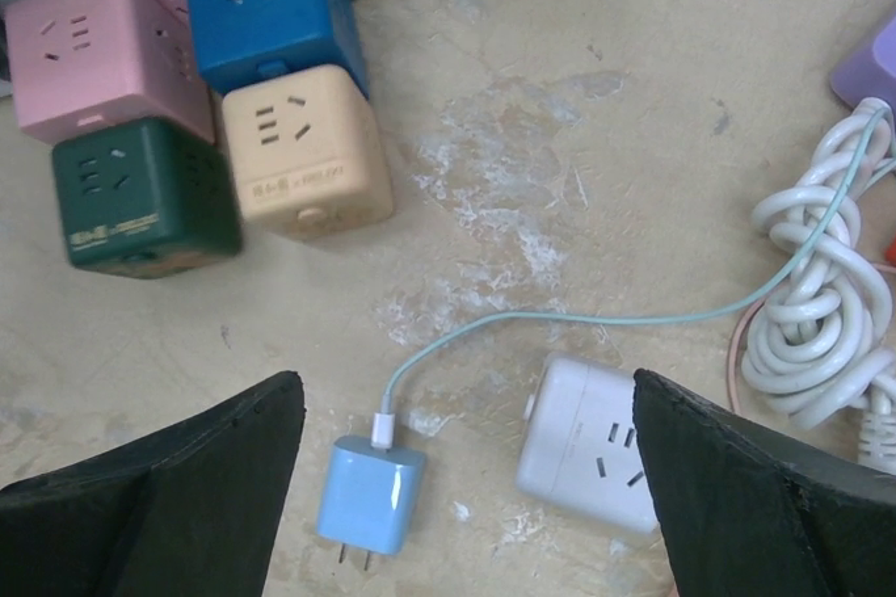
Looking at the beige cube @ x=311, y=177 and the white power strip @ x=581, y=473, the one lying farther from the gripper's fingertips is the beige cube.
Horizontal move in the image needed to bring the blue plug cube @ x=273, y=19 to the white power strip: right.
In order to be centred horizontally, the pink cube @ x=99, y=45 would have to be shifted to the right.
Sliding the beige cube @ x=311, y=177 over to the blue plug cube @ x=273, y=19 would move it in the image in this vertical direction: up.
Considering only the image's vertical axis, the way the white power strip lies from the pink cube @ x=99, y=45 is down.
